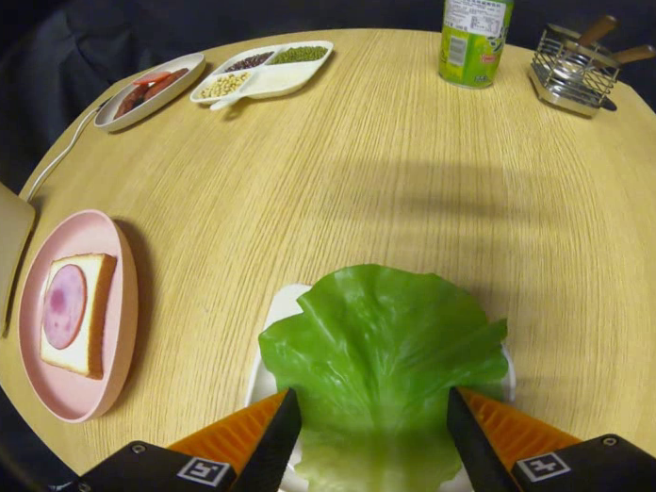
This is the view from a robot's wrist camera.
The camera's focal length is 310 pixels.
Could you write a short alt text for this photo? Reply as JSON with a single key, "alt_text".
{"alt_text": "A gripper reaches toward a leafy green on a white dish, with other foods set around a wooden table."}
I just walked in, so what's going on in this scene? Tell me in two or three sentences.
A gripper with orange and black jaws is positioned around a big green leaf on a white dish. Around the table are a pink plate holding bread with a round pink slice on it, a divided dish of beans or grains, a plate of reddish food, a green can and a wire basket with wooden-handled utensils. The backdrop behind the table is dark.
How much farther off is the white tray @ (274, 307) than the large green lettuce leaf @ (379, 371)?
~2.7 inches
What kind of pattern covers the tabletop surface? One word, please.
Woodgrain
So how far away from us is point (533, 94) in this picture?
~9.7 inches
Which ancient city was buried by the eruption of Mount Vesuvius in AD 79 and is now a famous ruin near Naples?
Pompeii
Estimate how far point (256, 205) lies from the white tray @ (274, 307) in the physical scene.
~3.7 inches
